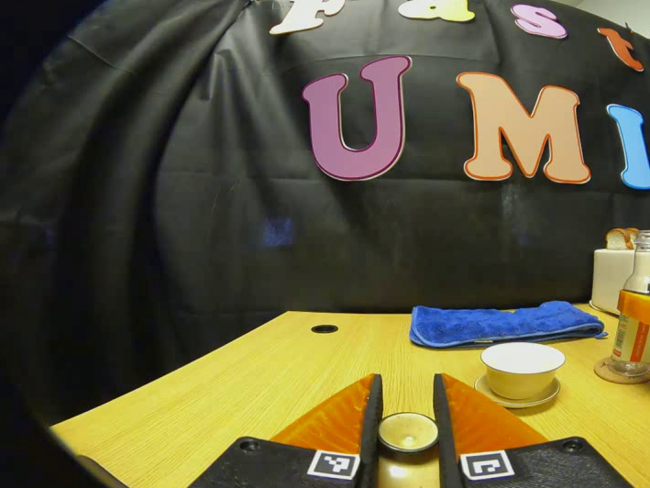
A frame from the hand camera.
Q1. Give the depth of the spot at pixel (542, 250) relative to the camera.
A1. 0.520 m.

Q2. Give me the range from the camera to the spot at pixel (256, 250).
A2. 0.700 m.

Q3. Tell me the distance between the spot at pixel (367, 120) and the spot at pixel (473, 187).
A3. 0.285 m.

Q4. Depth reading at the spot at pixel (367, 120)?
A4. 0.580 m.

